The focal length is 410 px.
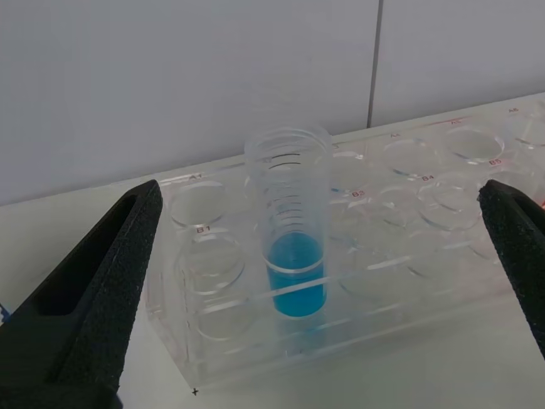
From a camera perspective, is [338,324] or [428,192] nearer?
[338,324]

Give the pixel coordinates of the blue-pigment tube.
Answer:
[292, 222]

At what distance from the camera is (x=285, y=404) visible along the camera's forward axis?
0.687 feet

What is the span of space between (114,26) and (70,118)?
0.076m

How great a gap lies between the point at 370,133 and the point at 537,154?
0.133 metres

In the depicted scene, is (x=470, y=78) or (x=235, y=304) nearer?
(x=235, y=304)

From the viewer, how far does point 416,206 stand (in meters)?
0.270

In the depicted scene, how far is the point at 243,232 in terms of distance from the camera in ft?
0.797

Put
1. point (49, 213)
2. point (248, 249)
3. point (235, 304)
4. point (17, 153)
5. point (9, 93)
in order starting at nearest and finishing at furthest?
point (235, 304) → point (248, 249) → point (9, 93) → point (17, 153) → point (49, 213)

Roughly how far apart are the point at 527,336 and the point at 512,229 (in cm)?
15.8

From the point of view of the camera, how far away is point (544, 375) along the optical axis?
205 mm

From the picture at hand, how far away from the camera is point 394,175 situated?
30.0 cm

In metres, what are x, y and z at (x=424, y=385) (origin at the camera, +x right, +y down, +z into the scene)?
(0.080, 0.095, 0.208)

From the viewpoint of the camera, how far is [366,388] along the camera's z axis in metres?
0.210

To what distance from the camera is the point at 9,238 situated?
30.9cm

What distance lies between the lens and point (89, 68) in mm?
269

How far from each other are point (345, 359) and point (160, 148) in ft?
0.695

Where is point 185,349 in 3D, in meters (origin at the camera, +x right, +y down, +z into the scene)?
(-0.045, 0.076, 0.213)
